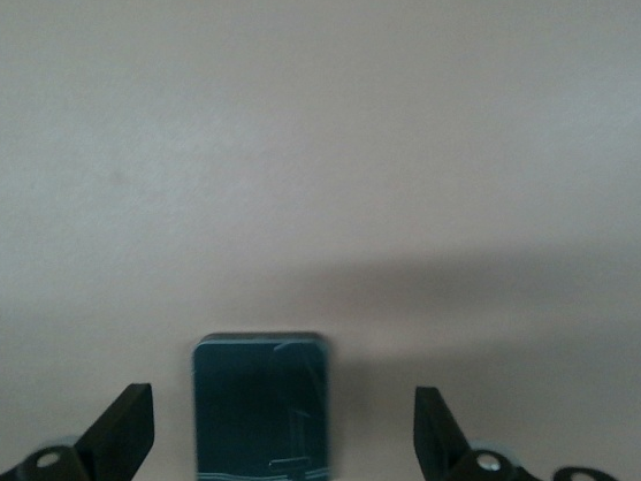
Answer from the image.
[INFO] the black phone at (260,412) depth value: 23.3 cm.
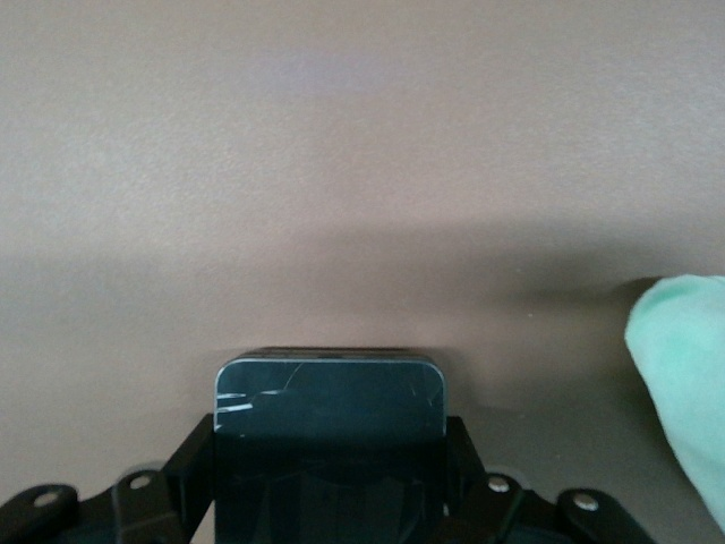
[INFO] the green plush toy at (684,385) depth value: 11.3 cm.
